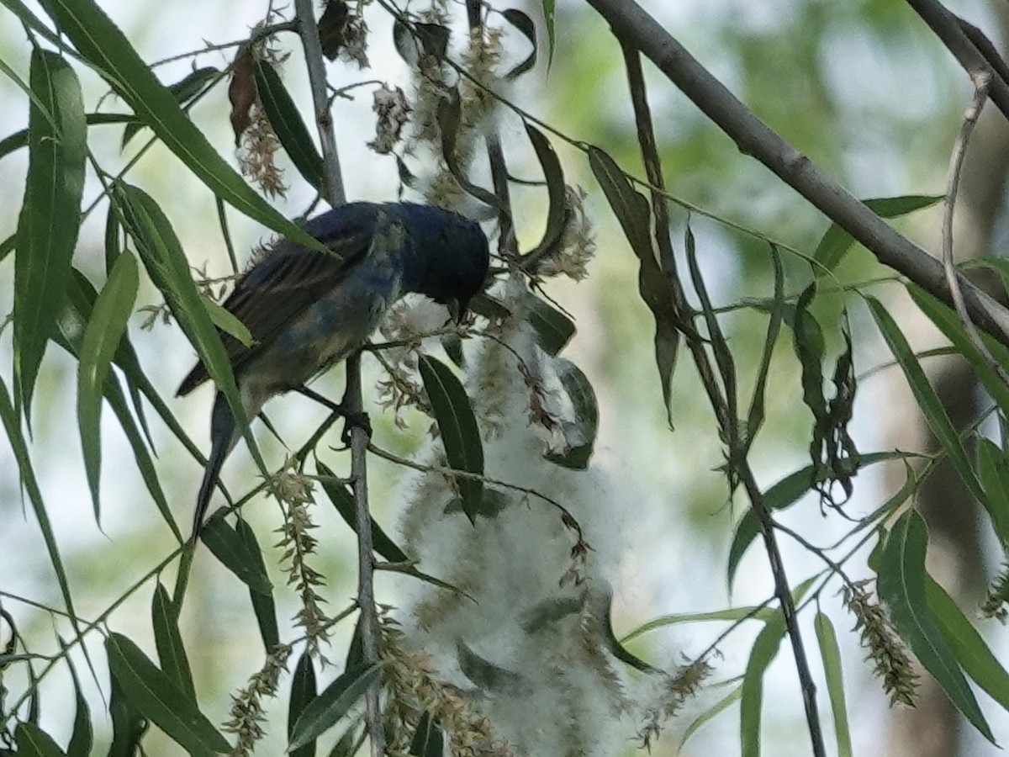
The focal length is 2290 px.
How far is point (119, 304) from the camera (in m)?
0.38
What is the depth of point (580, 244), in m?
0.46
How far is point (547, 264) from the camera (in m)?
0.46
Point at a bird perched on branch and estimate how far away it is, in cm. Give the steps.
Pixel: (335, 303)
Edges: (192, 524), (450, 212)
Apparent size = √((450 - 192)² + (524 - 212)²) = 405 px
Real size ≈ 10.3 cm
Depth = focal length · real size / apparent size = 2290 · 10.3 / 405 = 58.2 cm
